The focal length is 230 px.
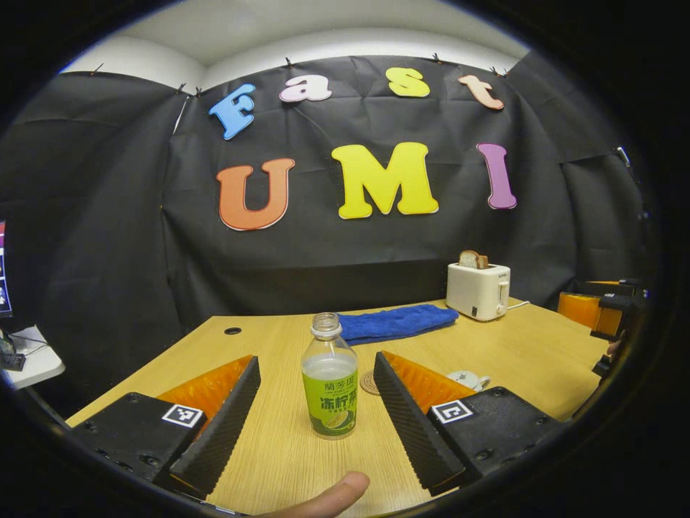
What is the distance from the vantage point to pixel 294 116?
71.3cm

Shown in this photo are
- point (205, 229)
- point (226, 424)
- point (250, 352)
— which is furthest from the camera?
point (205, 229)

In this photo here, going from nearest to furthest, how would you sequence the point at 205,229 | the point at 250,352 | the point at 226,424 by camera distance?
1. the point at 226,424
2. the point at 250,352
3. the point at 205,229

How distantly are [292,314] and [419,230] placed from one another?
1.733 ft

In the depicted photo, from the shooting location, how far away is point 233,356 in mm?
416

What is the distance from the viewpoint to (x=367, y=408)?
0.264m

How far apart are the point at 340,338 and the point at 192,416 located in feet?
0.517

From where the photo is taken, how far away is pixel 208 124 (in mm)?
703

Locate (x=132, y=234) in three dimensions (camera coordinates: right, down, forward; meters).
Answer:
(-0.702, -0.101, 0.520)

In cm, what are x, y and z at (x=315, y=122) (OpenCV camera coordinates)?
(-9.0, -57.0, 70.5)

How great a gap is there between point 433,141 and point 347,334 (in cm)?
79.5

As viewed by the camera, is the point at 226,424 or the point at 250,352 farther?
the point at 250,352

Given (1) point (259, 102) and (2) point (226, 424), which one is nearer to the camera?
(2) point (226, 424)

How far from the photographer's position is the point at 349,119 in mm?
701

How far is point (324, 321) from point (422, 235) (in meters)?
0.614

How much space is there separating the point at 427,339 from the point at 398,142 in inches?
27.89

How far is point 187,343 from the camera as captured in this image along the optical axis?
446 millimetres

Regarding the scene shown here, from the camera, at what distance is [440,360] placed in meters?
0.383

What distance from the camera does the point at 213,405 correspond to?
0.074 m

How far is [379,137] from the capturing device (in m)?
0.702

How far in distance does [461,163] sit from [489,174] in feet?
0.416

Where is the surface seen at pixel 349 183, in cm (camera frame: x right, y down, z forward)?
(2.0, -27.6, 71.1)

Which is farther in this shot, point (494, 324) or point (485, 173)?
point (485, 173)
